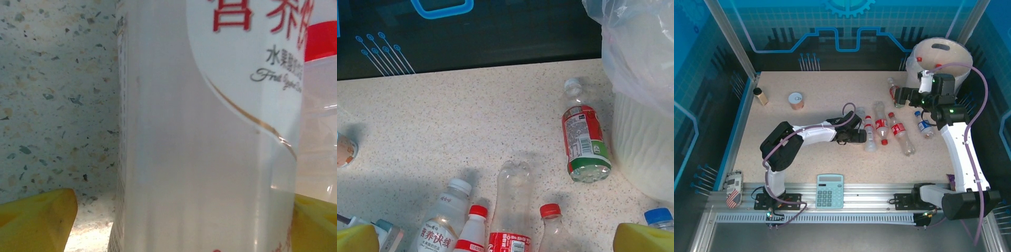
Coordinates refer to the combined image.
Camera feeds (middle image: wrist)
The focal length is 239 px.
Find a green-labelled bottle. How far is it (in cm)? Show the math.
Pixel: (582, 143)
Endpoints: (564, 134), (600, 126)
Apparent size = √((600 - 564)² + (134 - 126)²) = 37 px
Real size ≈ 5.7 cm
Distance from the camera = focal length × real size / apparent size = 239 × 5.7 / 37 = 36.8 cm
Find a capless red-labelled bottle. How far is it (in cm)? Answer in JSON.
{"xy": [510, 231], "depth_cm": 33.8}
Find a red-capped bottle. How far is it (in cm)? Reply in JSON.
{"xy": [558, 243], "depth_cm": 32.3}
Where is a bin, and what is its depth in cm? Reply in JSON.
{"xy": [643, 140], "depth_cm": 25.3}
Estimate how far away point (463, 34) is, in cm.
53.6
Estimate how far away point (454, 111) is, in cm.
55.9
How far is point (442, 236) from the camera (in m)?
0.361
